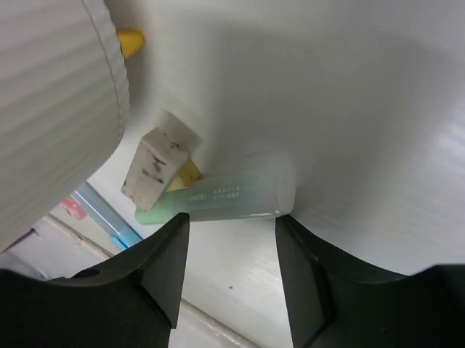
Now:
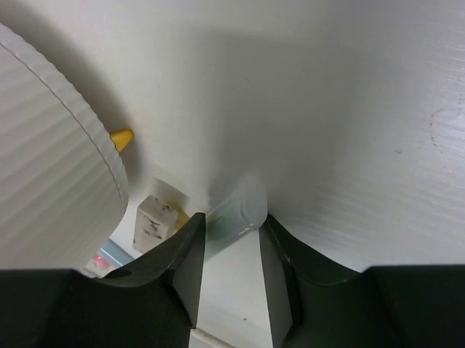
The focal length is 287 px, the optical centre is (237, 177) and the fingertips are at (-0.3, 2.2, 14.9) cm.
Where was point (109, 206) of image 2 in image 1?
[102, 139]
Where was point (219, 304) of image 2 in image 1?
[197, 273]
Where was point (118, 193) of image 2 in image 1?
[118, 123]
